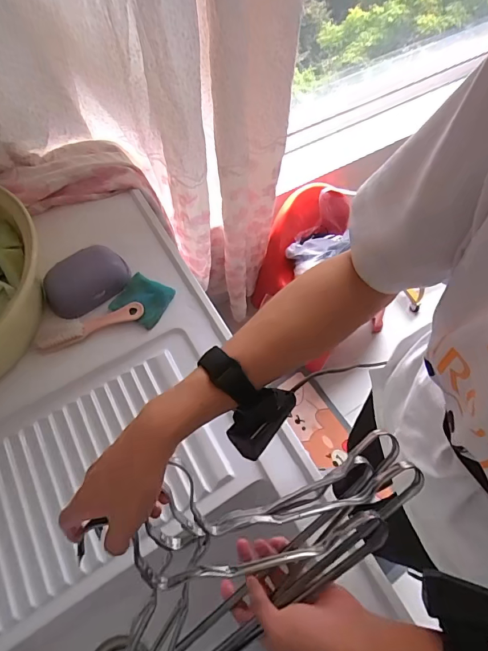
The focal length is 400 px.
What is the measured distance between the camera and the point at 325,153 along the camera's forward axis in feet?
4.69

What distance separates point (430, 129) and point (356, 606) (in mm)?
422

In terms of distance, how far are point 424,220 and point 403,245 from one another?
30 mm

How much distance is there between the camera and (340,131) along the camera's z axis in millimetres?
1363

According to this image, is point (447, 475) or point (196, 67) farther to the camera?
point (196, 67)

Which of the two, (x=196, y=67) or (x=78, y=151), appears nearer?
(x=196, y=67)

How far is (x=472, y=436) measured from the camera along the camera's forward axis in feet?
0.96

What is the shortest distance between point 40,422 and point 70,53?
1.971ft

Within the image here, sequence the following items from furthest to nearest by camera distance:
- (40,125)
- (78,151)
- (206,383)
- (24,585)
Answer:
(78,151) > (40,125) > (24,585) > (206,383)

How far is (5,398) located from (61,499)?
0.17m

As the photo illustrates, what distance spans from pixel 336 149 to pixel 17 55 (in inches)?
45.11

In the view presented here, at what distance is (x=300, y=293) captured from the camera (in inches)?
14.69

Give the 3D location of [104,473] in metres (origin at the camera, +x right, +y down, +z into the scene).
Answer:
(-0.114, 0.119, 0.338)

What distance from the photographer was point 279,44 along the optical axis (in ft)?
2.20

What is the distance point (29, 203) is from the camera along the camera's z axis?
0.70 meters

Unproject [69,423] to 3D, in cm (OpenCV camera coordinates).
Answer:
(-25.0, 13.8, 58.5)

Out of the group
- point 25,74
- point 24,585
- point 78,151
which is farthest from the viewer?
point 78,151

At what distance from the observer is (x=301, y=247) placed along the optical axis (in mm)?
1164

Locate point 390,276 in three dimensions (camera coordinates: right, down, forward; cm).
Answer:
(13.3, -4.6, 35.7)

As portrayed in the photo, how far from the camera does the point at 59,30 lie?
611 mm

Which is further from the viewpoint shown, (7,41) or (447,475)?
(7,41)

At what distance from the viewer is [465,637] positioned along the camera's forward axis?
1.150 feet

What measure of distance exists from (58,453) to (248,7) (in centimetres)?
72.5
